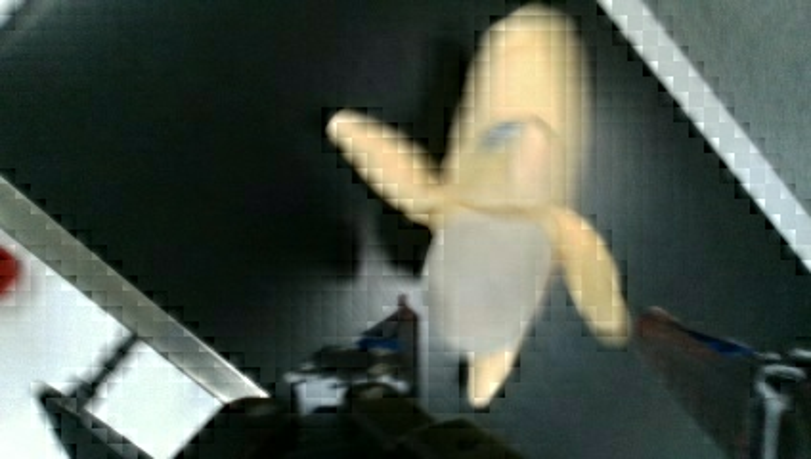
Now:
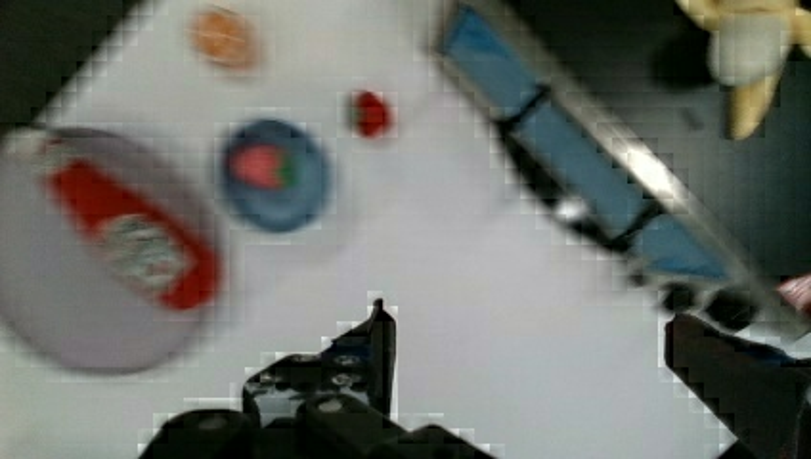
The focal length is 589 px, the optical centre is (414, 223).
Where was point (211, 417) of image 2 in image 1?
on the gripper
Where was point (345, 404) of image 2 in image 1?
on the gripper
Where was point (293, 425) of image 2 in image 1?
on the gripper
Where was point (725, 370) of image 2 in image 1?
on the gripper
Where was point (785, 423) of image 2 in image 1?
on the gripper
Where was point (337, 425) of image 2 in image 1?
on the gripper
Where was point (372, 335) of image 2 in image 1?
on the gripper
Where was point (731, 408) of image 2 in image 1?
on the gripper
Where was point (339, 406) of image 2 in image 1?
on the gripper
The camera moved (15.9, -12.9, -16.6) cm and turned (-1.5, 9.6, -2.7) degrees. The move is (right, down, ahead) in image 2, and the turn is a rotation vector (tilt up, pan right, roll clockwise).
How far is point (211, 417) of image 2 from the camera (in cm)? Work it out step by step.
Match in image 1: it moves with the camera, so can't triangulate
Estimated depth ≈ 9.8 cm
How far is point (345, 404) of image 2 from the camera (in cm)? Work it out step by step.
Match in image 1: it moves with the camera, so can't triangulate
Estimated depth ≈ 10.3 cm
